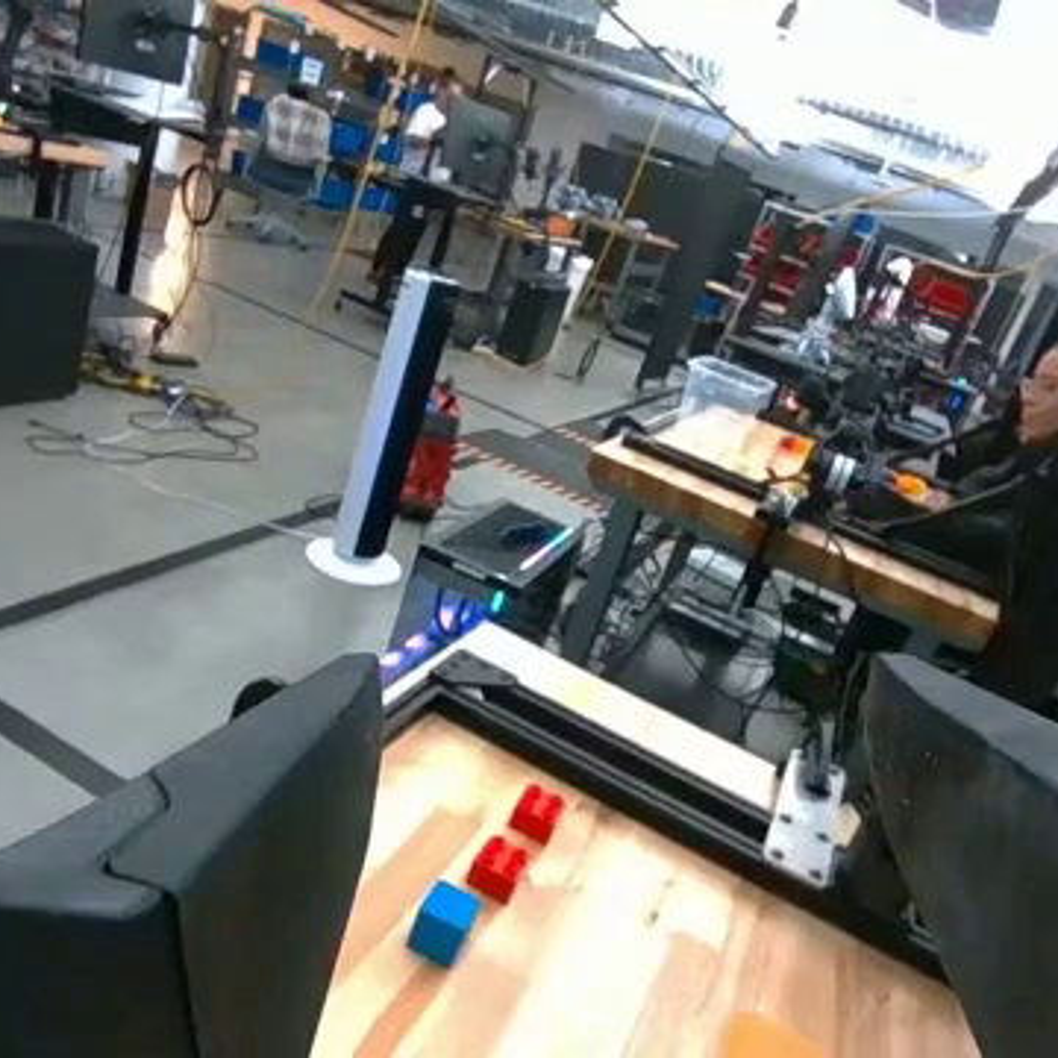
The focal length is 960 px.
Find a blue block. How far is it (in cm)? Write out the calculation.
Location: (445, 915)
Edges: (426, 957), (460, 889)
Size in the image = √((460 - 426)² + (957 - 889)²) = 76 px
Real size ≈ 4.2 cm
Depth = focal length × real size / size in the image = 960 × 4.2 / 76 = 53.1 cm
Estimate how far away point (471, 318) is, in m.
5.38
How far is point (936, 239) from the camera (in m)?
4.41
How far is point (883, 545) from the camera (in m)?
1.77
